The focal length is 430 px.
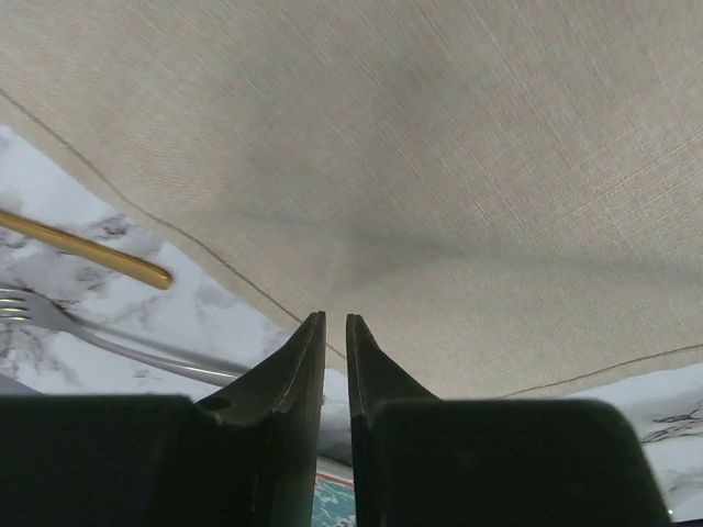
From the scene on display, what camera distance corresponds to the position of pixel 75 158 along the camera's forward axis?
147mm

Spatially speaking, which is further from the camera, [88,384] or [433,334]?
[88,384]

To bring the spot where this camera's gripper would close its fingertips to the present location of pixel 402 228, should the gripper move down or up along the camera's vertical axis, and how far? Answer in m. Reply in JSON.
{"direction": "up", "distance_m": 0.032}

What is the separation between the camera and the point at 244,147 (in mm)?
134

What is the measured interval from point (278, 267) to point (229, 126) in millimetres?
55

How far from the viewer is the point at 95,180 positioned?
0.152 meters

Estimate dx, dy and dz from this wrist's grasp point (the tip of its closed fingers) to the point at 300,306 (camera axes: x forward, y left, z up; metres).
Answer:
(0.028, 0.016, 0.003)

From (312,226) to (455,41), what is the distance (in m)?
0.072

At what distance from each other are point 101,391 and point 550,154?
10.60 inches

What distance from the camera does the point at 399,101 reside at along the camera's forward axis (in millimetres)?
117

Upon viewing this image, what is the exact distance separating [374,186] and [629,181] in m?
0.073

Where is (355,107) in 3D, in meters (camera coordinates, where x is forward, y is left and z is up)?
(0.120, 0.000, 0.045)

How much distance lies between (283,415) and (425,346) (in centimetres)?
11.7

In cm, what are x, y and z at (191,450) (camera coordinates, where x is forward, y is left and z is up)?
(4.1, 1.6, -1.7)

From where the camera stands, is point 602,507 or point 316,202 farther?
point 316,202

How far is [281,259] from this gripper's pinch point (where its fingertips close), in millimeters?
33

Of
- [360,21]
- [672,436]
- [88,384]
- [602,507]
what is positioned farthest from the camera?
[88,384]

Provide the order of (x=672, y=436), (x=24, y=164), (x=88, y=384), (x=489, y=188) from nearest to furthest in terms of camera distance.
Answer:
(x=489, y=188) < (x=24, y=164) < (x=672, y=436) < (x=88, y=384)

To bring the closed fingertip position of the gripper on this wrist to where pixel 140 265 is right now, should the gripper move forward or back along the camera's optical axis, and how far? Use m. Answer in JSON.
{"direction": "forward", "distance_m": 0.025}

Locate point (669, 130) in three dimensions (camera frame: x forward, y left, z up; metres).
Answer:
(0.110, -0.081, 0.036)

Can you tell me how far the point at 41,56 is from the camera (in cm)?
12.5

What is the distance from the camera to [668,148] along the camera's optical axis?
0.113m

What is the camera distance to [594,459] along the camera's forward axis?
30mm

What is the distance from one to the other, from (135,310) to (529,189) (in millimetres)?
174

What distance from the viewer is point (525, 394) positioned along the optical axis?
0.190m

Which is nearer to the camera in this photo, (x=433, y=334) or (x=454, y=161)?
(x=454, y=161)

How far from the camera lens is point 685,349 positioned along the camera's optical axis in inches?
6.21
